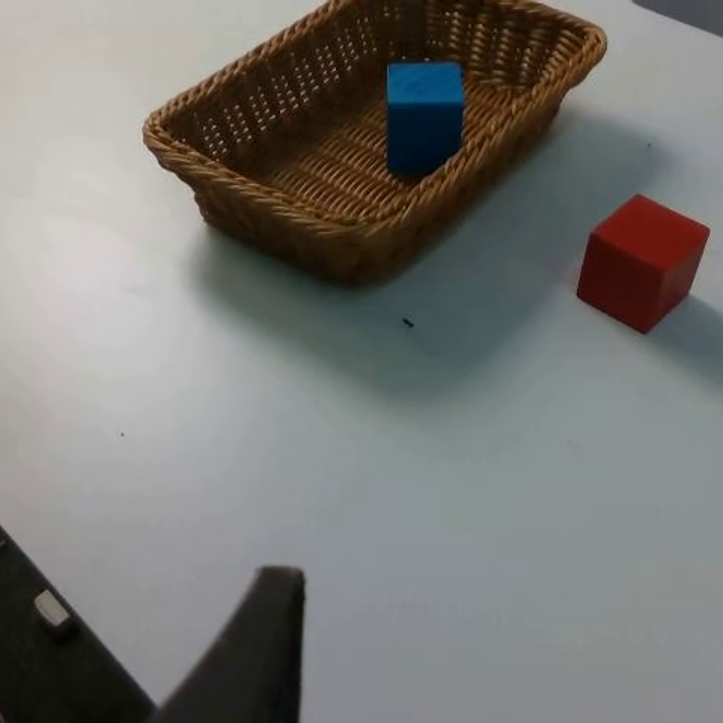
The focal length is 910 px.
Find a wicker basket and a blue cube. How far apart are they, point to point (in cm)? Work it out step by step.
Wicker basket: pixel (276, 142), depth ≈ 65.9 cm
Blue cube: pixel (424, 91), depth ≈ 60.2 cm
Gap across the image ≈ 10.2 cm
Depth gap = 65.9 - 60.2 = 5.7 cm
Straight-line distance = √(gap across the image² + depth gap²) = √(10.2² + 5.7²) = 11.7 cm
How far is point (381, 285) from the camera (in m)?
0.576
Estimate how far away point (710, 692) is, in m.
0.398
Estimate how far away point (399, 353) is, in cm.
53.7
